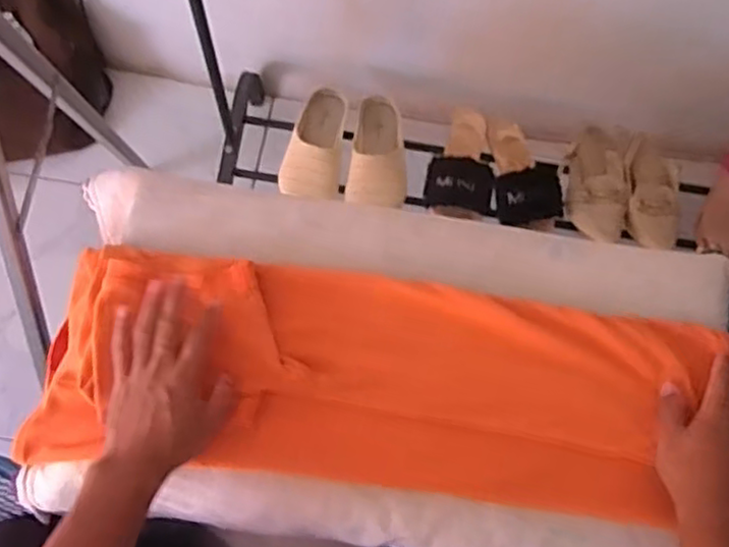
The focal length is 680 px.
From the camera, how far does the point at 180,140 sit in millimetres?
1535

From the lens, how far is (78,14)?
128.6cm

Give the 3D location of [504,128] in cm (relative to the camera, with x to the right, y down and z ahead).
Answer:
(24.5, -24.4, 126.6)

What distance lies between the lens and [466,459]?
616 millimetres

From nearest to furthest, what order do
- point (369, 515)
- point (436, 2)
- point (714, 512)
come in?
1. point (714, 512)
2. point (369, 515)
3. point (436, 2)

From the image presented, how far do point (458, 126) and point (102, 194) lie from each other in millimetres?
704

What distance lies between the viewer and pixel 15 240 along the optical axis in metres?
0.657

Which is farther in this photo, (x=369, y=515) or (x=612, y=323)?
(x=612, y=323)

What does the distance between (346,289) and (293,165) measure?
59.3 cm

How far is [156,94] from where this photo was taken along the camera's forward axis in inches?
58.35

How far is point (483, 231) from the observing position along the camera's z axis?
70.4cm

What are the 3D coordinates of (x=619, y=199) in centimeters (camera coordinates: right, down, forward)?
(43.3, -11.6, 120.8)

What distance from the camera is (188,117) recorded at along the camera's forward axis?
152.6 cm

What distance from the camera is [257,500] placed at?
0.602 metres

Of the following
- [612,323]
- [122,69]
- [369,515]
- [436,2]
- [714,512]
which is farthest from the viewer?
[122,69]

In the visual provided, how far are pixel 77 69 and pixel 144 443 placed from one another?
3.316ft

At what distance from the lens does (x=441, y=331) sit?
0.650 meters

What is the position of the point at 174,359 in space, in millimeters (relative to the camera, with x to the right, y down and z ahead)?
(-164, 76, 570)

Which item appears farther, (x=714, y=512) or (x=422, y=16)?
(x=422, y=16)

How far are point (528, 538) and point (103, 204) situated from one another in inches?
22.37

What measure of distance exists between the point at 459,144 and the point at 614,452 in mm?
779

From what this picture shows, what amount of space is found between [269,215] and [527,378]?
0.995 feet

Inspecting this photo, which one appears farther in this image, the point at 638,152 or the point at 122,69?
the point at 122,69
